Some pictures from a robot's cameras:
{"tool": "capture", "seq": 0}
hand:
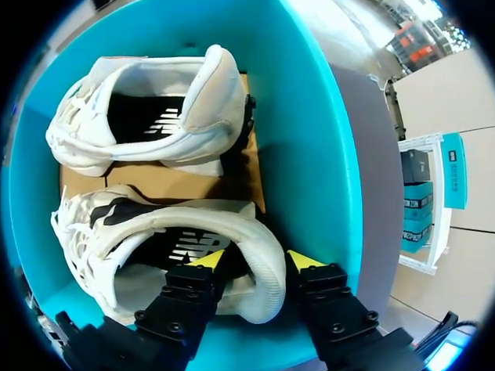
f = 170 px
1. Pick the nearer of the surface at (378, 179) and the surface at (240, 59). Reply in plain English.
Out of the surface at (378, 179) and the surface at (240, 59), closest to the camera is the surface at (240, 59).
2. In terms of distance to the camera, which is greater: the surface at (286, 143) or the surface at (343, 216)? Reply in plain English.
Out of the surface at (286, 143) and the surface at (343, 216), the one further from the camera is the surface at (286, 143).
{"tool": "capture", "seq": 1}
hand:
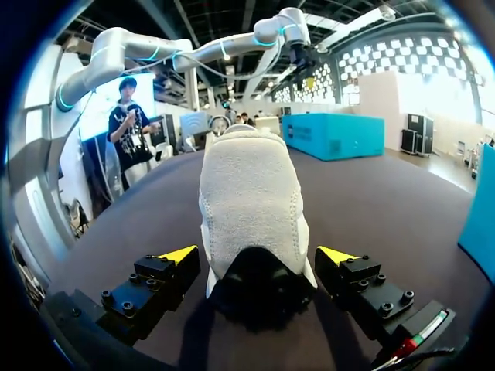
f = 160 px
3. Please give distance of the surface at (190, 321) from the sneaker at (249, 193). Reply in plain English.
Measured point to point, the surface at (190, 321) and the sneaker at (249, 193) are 0.121 m apart.
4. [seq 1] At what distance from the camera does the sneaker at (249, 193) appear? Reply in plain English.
The sneaker at (249, 193) has a depth from the camera of 0.064 m.
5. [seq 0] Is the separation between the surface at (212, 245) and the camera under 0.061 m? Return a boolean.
false
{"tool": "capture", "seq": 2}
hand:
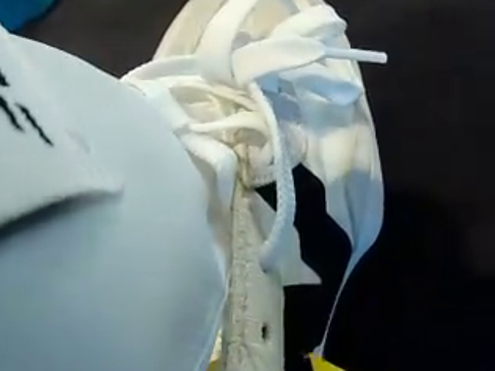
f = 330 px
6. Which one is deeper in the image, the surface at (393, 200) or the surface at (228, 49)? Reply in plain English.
From the camera's viewpoint, the farther of the surface at (228, 49) and the surface at (393, 200) is the surface at (393, 200).
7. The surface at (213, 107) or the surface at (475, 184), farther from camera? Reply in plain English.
Between the surface at (213, 107) and the surface at (475, 184), the greater distance from the camera belongs to the surface at (475, 184).
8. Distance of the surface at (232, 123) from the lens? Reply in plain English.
The picture puts the surface at (232, 123) at a depth of 0.088 m.
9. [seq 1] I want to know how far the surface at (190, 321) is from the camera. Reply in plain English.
The surface at (190, 321) is at a depth of 0.092 m.
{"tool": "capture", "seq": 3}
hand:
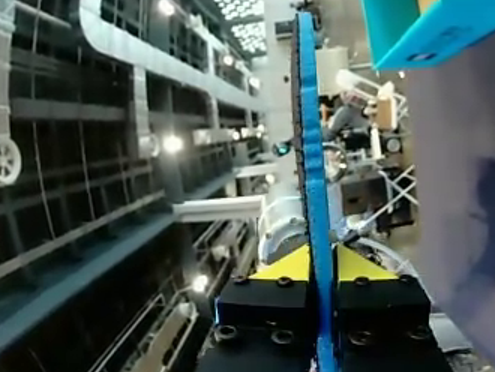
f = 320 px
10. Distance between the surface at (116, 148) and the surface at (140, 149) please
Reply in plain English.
The segment joining the surface at (116, 148) and the surface at (140, 149) has a length of 0.684 m.
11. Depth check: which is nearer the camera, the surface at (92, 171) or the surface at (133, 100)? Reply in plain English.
Between the surface at (92, 171) and the surface at (133, 100), the one closer to the camera is the surface at (92, 171).
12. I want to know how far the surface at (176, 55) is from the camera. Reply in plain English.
Relative to the camera, the surface at (176, 55) sits at a depth of 7.550 m.
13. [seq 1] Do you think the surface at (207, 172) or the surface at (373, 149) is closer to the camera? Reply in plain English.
Between the surface at (207, 172) and the surface at (373, 149), the one closer to the camera is the surface at (207, 172).
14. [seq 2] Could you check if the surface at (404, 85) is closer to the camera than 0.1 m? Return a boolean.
false
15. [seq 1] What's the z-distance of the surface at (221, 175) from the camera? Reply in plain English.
The distance from the camera to the surface at (221, 175) is 0.066 m.
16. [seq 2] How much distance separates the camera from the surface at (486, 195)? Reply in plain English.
Along the camera's viewing axis, the surface at (486, 195) is 0.138 m out.
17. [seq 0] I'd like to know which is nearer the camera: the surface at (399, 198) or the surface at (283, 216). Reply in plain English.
Between the surface at (399, 198) and the surface at (283, 216), the one more in the foreground is the surface at (283, 216).
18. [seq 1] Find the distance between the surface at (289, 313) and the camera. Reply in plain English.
The surface at (289, 313) is at a depth of 0.098 m.
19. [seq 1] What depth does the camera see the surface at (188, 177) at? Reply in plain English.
The distance between the camera and the surface at (188, 177) comes out to 0.436 m.
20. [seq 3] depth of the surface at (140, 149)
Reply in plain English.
The range from the camera to the surface at (140, 149) is 6.790 m.
